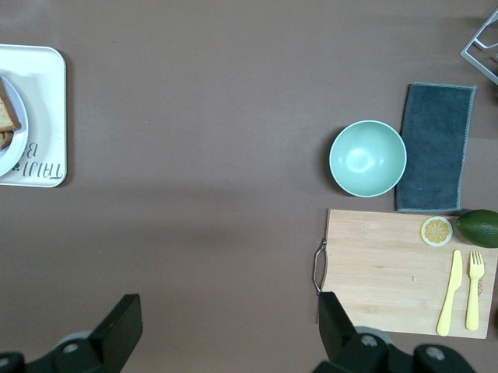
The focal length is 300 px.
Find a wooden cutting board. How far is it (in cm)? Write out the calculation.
Location: (387, 277)
Edge pixels: (405, 332), (414, 214)
Apparent size = √((414 − 405)² + (332 − 214)²) = 118 px
True size ≈ 23.6 cm
Distance from the camera = focal length × true size ÷ apparent size = 300 × 23.6 ÷ 118 = 60.0 cm
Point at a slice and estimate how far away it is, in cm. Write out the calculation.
Location: (436, 231)
Edge pixels: (420, 231), (452, 231)
Apparent size = 452 − 420 = 32 px
True size ≈ 6.0 cm
Distance from the camera = focal length × true size ÷ apparent size = 300 × 6.0 ÷ 32 = 56.2 cm
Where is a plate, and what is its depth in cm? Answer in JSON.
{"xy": [11, 155], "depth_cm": 58.7}
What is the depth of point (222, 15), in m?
0.553
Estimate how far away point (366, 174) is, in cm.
56.0
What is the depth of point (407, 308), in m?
0.585
